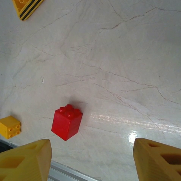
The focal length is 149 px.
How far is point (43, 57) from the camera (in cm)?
25.8
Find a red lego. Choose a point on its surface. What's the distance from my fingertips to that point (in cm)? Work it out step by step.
Where the fingertips would meet: at (91, 146), depth ≈ 9.3 cm
Red lego: at (67, 121), depth ≈ 21.4 cm
Forward = object depth - fingertip depth = 21.4 - 9.3 = 12.1 cm
Right of the fingertips ≈ -3.3 cm
Down from the fingertips ≈ 1.0 cm
Distance = √(forward² + right² + down²) = √(12.1² + (-3.3)² + 1.0²) = 12.6 cm
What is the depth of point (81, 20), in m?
0.206
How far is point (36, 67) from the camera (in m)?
0.272
